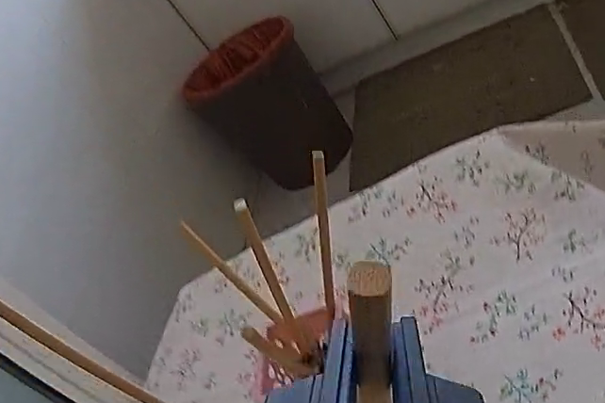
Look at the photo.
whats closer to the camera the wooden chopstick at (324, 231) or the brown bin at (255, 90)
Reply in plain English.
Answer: Between the wooden chopstick at (324, 231) and the brown bin at (255, 90), the one more in the foreground is the wooden chopstick.
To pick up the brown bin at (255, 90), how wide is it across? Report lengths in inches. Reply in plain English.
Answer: The breadth of the brown bin at (255, 90) is about 8.8 in.
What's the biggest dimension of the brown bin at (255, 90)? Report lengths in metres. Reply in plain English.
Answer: The real-world length of the brown bin at (255, 90) comes to approximately 0.369 m.
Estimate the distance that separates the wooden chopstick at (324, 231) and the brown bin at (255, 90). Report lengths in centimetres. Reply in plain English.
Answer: Taking depth into account, the wooden chopstick at (324, 231) and the brown bin at (255, 90) are 69.6 cm apart.
